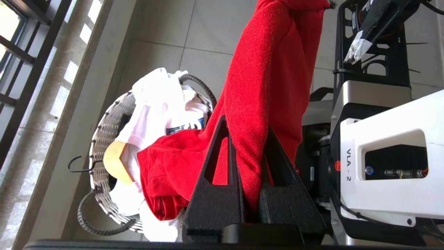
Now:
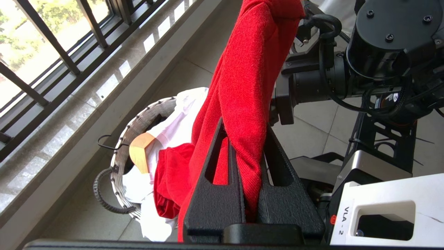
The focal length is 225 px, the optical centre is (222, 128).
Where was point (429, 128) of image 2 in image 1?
[417, 23]
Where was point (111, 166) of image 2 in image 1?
[92, 188]
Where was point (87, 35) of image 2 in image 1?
[5, 58]
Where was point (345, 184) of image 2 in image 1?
[341, 123]
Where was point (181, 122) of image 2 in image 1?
[148, 115]
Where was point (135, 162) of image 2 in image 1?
[115, 176]
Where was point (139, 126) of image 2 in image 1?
[107, 135]
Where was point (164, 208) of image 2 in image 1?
[163, 212]
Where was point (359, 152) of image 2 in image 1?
[347, 83]
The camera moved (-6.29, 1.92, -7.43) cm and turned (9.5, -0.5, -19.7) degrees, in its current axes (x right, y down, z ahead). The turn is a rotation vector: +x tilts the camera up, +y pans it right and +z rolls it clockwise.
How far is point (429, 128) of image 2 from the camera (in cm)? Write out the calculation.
Same point in image 1: (417, 23)
Lens distortion: small
With the camera's turn undone = (417, 23) rotated by (-9.5, 0.5, 19.7) degrees = (430, 132)
Parallax in y = 132 − 128 = 4 px, too small to triangulate
Depth ≈ 122.9 cm
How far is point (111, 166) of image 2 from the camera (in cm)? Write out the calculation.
Same point in image 1: (92, 188)
Lens distortion: small
With the camera's turn undone = (92, 188) rotated by (-9.5, 0.5, 19.7) degrees = (70, 179)
Parallax in x = 70 − 111 = -41 px
Pixels from centre = 70 − 222 = -152 px
Depth = (focal length × move right − pixels from centre × move ahead) ÷ parallax = (225 × (-6.29) − (-152) × (-7.43)) ÷ (-41) = (-1415.25 − 1129.36) ÷ (-41) = -2544.61 ÷ (-41) = 62.1 cm
